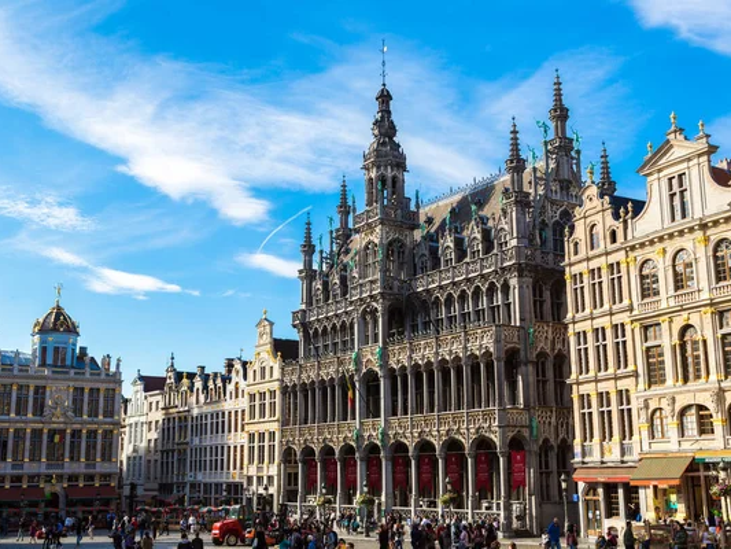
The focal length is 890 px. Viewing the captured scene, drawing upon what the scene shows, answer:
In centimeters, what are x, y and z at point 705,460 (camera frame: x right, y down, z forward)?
(1474, 806, 3833)

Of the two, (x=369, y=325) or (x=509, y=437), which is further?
(x=369, y=325)

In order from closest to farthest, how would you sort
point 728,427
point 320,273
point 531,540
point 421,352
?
point 728,427 → point 531,540 → point 421,352 → point 320,273

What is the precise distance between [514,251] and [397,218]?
12417 millimetres

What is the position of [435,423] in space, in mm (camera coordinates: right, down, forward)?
(4270, 9084, 54173)

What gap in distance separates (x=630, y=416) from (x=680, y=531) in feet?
49.7

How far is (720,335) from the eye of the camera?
39008mm

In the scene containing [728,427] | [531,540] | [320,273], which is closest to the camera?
[728,427]

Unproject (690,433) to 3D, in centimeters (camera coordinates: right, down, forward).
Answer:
(1466, 715, 3990)

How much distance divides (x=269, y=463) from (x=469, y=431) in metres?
27.3

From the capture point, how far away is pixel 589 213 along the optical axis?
46866mm

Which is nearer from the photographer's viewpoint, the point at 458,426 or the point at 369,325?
the point at 458,426

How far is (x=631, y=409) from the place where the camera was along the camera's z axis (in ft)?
142

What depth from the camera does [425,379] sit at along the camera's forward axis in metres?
55.7

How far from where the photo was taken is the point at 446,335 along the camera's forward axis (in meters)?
54.3

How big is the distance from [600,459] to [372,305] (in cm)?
2137

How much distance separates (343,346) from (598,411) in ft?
80.2

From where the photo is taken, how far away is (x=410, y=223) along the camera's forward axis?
62.4 m

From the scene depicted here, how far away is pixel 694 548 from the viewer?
3088 cm

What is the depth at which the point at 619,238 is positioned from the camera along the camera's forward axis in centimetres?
4492

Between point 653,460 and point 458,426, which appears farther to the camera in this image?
point 458,426

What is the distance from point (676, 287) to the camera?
4127 centimetres

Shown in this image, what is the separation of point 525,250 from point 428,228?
13.8 metres
